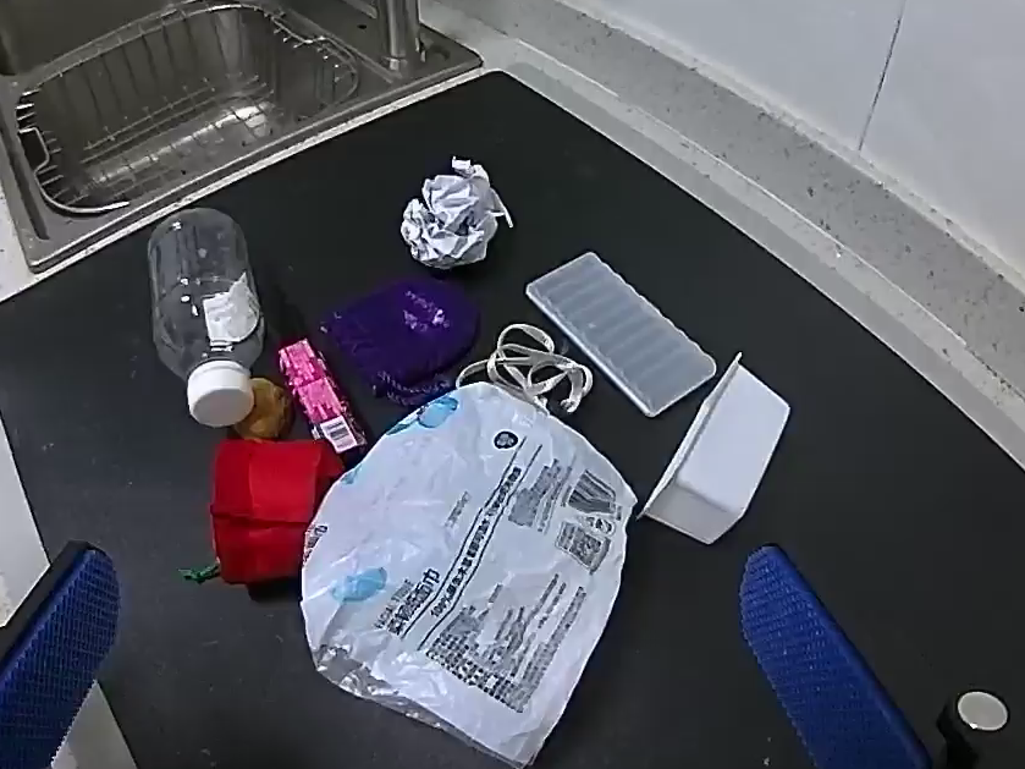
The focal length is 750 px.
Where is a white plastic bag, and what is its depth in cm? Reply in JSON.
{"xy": [462, 565], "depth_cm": 26.3}
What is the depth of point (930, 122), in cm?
35.4
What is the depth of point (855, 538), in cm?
31.9
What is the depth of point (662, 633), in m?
0.301
